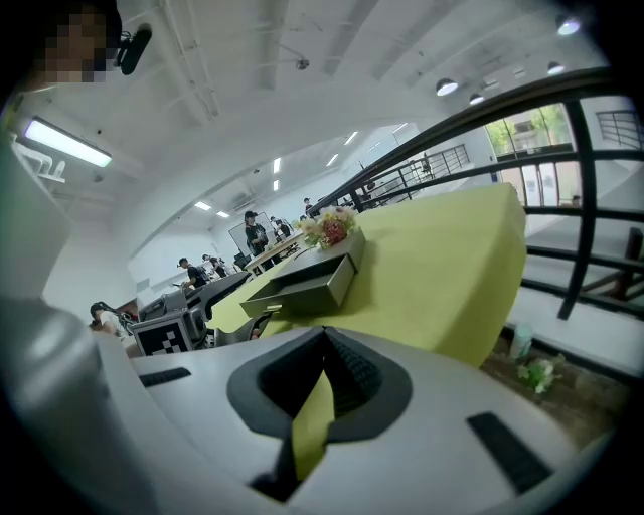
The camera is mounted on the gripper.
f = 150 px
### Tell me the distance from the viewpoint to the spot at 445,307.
Approx. 12.9 centimeters.

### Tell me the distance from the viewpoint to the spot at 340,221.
Approx. 38.3 centimeters.

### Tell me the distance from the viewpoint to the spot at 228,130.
Approx. 190.4 centimeters.

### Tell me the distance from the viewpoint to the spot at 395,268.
Approx. 24.1 centimeters.

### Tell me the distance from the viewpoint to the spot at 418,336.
Approx. 12.0 centimeters.

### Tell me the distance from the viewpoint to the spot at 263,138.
Approx. 213.0 centimeters.

